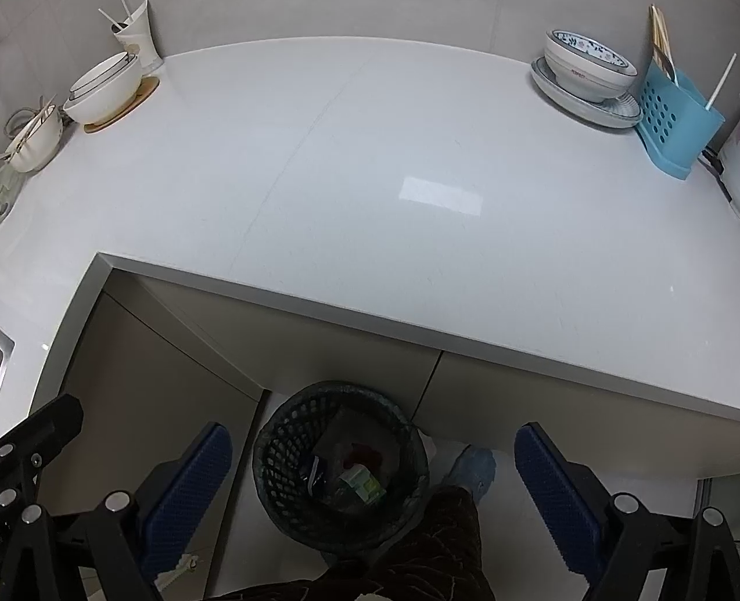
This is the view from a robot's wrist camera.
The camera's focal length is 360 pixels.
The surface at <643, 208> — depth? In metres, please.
0.33 m
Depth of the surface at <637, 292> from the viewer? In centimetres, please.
28 cm
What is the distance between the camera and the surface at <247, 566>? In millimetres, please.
833 mm
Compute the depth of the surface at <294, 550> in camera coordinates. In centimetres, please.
86 cm
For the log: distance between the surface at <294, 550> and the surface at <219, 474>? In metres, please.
1.04 m
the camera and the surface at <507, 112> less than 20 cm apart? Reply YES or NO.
NO
